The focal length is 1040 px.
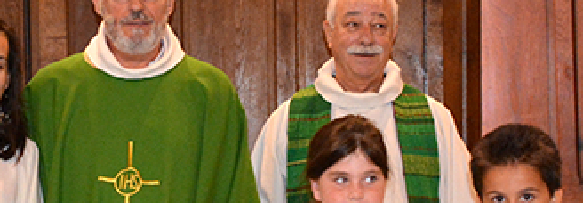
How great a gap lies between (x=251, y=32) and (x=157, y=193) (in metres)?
1.49

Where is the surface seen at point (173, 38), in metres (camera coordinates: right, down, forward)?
(-0.40, -0.21, 3.46)

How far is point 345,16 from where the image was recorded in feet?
11.9

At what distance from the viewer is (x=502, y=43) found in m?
5.68

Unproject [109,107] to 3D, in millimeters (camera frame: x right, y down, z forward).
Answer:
(-589, 20, 3331)

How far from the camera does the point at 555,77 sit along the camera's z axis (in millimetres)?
5644

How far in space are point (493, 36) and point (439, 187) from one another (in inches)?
84.7

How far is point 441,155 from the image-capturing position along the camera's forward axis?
12.3 feet

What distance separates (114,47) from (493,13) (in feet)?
9.42

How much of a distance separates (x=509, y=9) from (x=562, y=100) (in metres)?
0.56

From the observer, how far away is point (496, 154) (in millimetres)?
2870

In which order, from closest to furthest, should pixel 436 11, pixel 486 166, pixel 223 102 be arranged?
1. pixel 486 166
2. pixel 223 102
3. pixel 436 11

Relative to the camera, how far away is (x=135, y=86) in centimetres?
336

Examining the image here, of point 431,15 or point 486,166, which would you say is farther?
point 431,15

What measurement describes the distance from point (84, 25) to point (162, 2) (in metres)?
1.47

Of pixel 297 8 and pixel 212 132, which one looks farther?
pixel 297 8

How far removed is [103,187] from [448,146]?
1256 millimetres

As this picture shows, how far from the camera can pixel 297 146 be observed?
3.69 meters

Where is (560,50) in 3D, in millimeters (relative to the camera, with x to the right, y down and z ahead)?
(1429, -269, 5635)

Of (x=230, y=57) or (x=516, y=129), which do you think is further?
(x=230, y=57)

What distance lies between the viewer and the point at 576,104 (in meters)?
5.64

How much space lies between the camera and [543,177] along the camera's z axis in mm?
2846

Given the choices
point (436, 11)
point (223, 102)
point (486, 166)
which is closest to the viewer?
point (486, 166)
